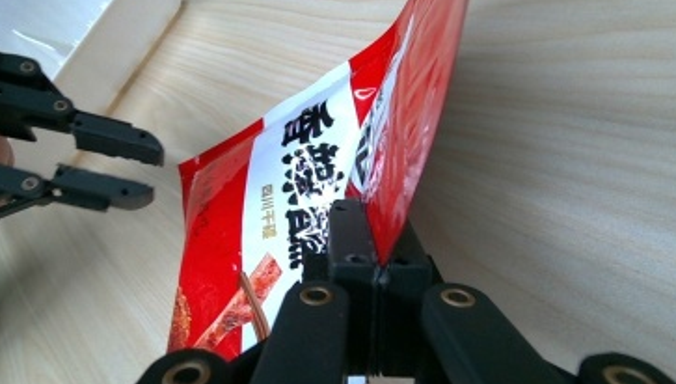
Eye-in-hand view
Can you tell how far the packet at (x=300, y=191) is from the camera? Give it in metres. 0.180 metres.
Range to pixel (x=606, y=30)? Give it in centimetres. That's 16.5 centimetres.
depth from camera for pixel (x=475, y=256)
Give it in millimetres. Depth: 150 millimetres.
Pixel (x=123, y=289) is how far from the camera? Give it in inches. 9.3 inches.
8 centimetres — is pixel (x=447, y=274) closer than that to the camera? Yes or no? no
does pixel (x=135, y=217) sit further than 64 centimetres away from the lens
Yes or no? no
